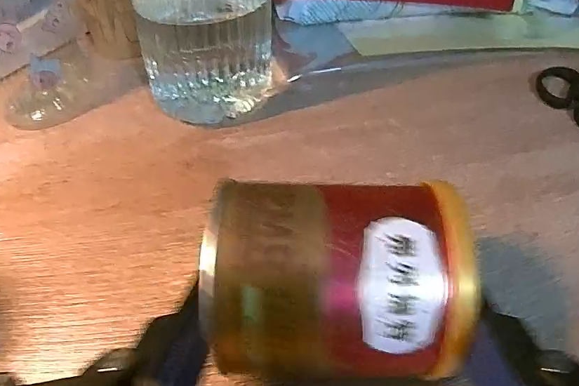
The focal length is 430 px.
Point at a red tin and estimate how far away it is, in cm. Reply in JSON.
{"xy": [341, 277], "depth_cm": 9.3}
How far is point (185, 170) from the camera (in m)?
0.18
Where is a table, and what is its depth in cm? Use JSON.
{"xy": [60, 194], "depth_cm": 15.9}
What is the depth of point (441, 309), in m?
0.09
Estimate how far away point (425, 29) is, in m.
0.26
